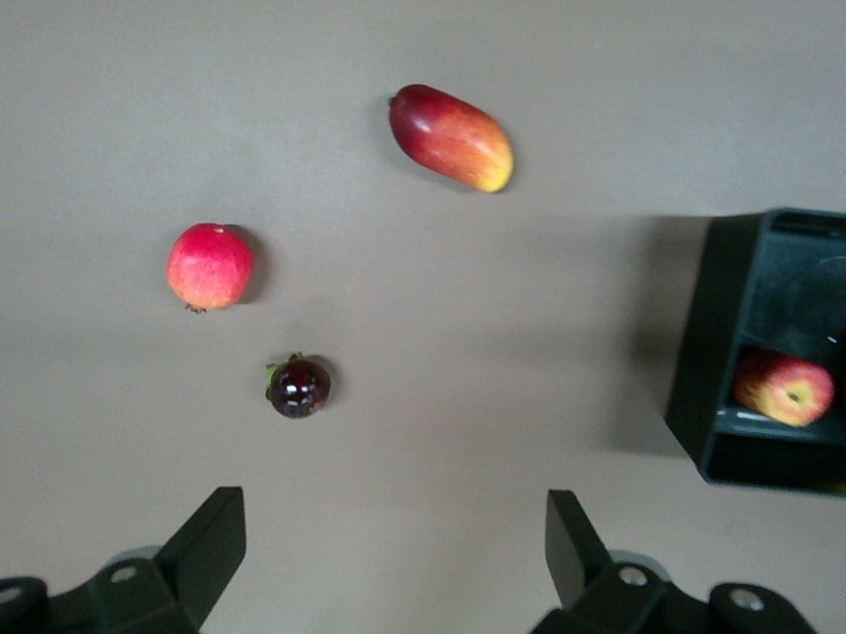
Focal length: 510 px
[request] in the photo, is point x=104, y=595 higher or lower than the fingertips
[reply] lower
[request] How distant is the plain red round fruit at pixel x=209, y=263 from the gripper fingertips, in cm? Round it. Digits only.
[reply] 36
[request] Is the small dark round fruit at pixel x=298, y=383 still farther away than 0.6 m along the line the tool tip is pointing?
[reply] no
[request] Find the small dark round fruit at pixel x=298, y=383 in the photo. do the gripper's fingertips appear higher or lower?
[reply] lower
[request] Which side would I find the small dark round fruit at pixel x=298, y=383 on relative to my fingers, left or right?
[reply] left
